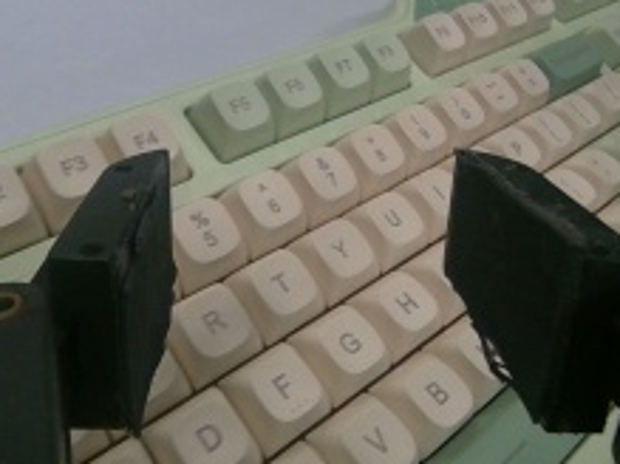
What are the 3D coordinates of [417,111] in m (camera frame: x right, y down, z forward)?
(0.031, -0.035, 0.180)

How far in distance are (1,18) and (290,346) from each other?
162 millimetres

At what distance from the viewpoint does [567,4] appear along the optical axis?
0.815 feet

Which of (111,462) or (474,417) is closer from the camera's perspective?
(111,462)

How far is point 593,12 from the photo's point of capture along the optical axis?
0.260 meters

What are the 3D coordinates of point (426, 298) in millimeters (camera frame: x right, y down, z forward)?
(27, 15, 149)

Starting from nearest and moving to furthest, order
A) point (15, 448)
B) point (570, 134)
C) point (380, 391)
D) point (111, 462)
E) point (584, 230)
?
point (15, 448)
point (584, 230)
point (111, 462)
point (380, 391)
point (570, 134)

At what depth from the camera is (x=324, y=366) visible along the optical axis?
0.132 meters

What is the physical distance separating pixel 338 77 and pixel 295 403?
0.094 m

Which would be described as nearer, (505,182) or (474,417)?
(505,182)

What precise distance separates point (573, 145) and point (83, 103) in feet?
0.527

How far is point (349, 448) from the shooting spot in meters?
0.123

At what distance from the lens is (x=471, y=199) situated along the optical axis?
9.8 centimetres

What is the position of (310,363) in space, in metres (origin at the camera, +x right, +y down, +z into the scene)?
(0.000, 0.028, 0.132)

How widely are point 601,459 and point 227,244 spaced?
0.320 ft

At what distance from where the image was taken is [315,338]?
13.4 centimetres

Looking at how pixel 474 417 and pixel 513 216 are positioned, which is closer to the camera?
pixel 513 216

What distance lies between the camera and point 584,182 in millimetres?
191

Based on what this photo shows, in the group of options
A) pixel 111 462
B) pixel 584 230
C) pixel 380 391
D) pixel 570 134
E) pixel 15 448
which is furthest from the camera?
pixel 570 134

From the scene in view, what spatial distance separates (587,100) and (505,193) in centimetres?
14.9

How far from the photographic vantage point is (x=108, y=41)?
213 mm

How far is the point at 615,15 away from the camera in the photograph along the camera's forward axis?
0.838 feet
